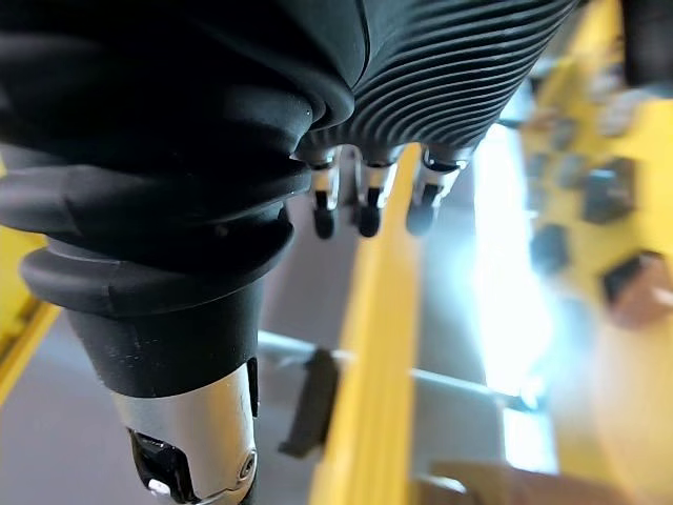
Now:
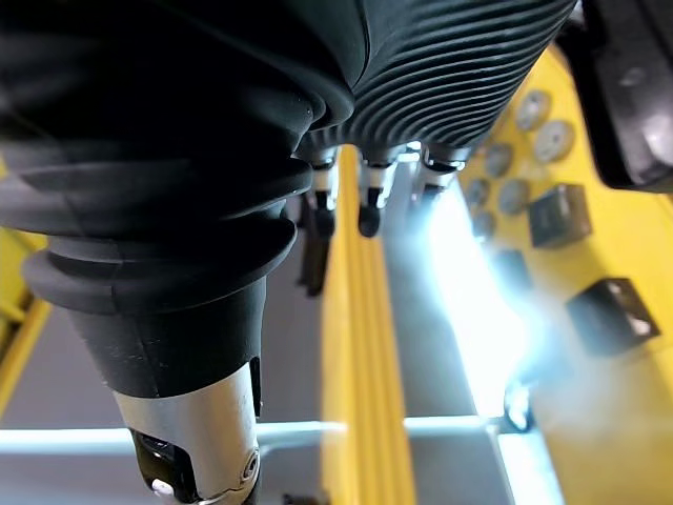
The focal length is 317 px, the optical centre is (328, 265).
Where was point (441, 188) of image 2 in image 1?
on the gripper
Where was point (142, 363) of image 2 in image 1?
on the gripper
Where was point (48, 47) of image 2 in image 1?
on the gripper
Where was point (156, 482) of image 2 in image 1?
on the gripper
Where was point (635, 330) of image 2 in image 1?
[659, 304]
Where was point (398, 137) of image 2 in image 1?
on the gripper
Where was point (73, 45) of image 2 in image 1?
on the gripper
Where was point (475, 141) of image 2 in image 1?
on the gripper
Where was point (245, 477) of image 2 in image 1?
on the gripper
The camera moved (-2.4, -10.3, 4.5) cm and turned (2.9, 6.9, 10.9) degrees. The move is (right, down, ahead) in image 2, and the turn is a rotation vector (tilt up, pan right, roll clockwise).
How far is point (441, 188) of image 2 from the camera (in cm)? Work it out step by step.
Match in image 1: it moves with the camera, so can't triangulate
Depth ~ 15.3 cm
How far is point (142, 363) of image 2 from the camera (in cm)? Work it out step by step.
Match in image 1: it moves with the camera, so can't triangulate
Depth ~ 6.6 cm
